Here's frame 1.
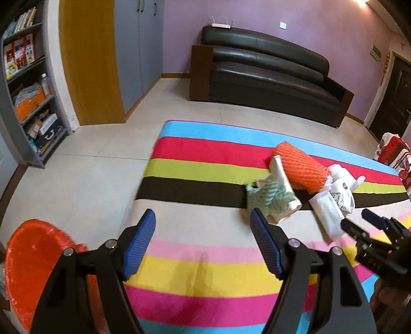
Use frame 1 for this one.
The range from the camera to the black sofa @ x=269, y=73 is 125.9 cm.
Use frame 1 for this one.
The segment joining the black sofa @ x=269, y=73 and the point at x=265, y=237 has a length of 159.8 cm.
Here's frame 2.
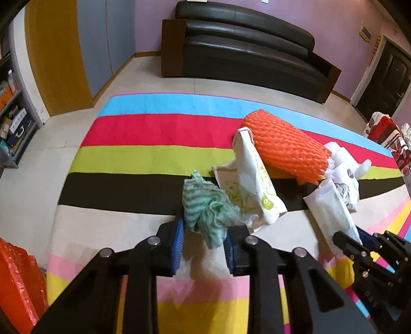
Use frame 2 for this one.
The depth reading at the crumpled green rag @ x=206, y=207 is 10.4 cm.
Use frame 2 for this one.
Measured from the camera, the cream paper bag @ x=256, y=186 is 11.7 cm away.
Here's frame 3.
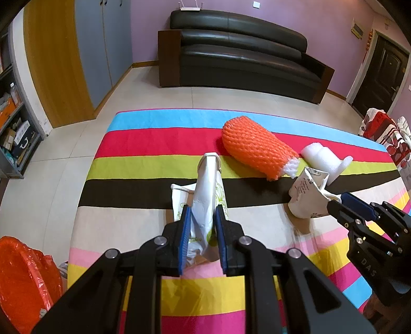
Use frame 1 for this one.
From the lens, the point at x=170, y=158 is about 28.9 cm away.
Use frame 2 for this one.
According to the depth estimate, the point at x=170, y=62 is 110.9 cm from the camera.
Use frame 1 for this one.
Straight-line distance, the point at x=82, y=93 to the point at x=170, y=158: 119.9 cm.
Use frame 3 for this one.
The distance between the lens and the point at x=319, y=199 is 15.1 cm.
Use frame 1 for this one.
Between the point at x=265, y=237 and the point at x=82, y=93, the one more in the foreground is the point at x=265, y=237.
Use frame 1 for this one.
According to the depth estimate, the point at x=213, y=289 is 15.1 cm from the camera.
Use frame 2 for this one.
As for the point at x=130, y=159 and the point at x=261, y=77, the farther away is the point at x=261, y=77.
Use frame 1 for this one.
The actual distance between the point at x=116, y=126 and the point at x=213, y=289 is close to 125.8 cm.
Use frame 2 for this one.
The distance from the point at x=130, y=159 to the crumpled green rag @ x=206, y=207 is 11.7 cm.
